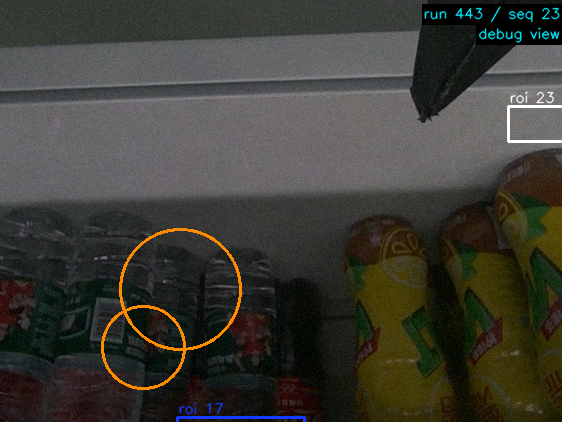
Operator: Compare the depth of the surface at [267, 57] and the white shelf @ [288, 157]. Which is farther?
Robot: The white shelf @ [288, 157].
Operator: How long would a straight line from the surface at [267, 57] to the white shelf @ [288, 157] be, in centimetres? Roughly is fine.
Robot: 8 centimeters.
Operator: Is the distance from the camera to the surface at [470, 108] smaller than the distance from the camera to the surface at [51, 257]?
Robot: Yes.
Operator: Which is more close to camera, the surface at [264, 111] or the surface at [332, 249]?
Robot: The surface at [264, 111].
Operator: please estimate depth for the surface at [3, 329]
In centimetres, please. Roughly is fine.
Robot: 33 centimeters.
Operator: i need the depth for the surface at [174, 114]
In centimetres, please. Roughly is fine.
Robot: 31 centimeters.
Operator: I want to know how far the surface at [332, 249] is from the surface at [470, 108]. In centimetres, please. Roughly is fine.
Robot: 20 centimeters.
